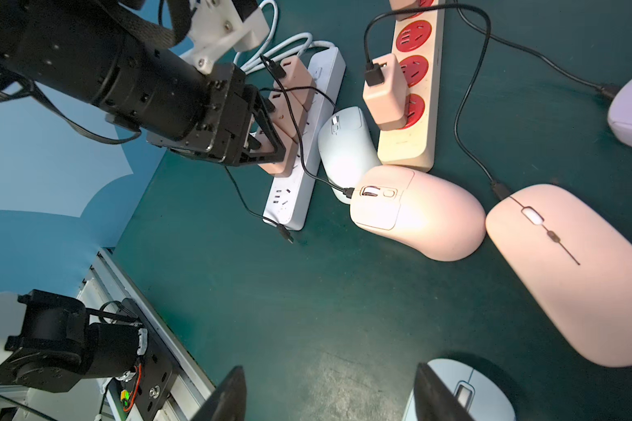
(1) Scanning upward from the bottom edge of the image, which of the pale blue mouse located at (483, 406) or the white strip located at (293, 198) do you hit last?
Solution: the white strip
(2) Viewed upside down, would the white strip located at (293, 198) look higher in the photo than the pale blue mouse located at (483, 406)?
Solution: no
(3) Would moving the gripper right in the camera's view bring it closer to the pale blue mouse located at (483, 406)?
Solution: yes
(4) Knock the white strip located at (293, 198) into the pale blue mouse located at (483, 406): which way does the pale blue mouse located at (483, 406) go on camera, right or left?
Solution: right
